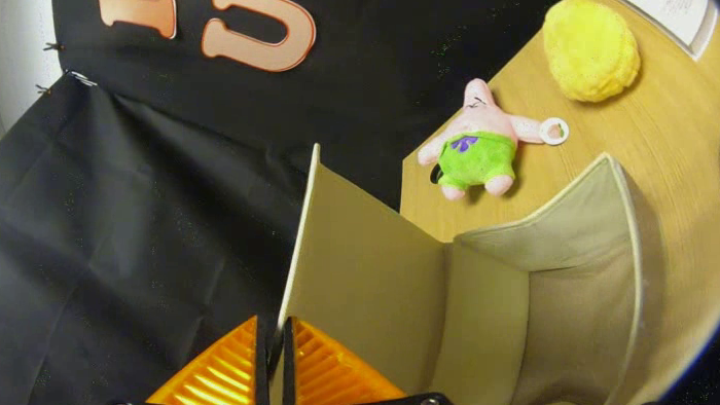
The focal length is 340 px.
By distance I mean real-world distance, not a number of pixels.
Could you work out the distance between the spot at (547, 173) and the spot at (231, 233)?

About 79.3 cm apart.

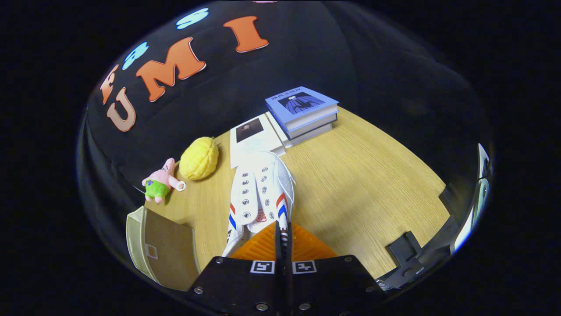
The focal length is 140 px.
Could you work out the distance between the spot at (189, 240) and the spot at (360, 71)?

About 114.6 cm apart.

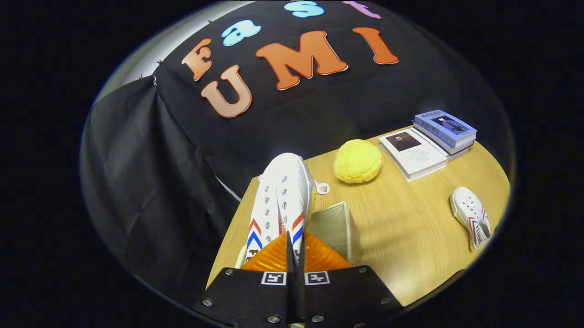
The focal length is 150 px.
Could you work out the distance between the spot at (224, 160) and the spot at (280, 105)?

About 53.7 cm apart.

